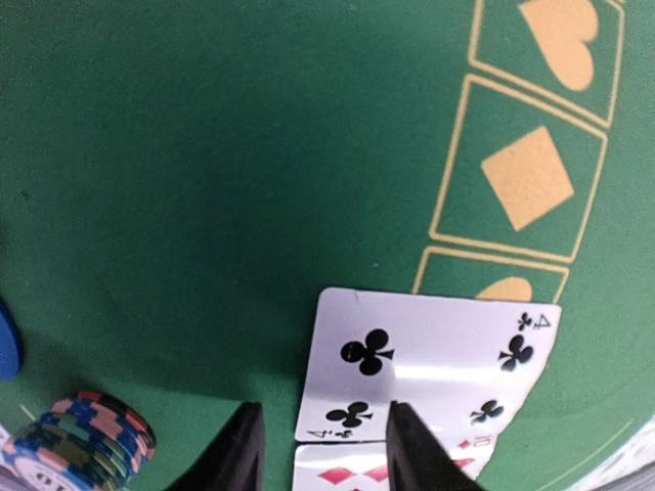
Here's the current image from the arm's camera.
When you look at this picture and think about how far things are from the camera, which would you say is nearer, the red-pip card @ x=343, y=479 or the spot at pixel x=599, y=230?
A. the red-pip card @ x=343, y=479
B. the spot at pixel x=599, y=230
B.

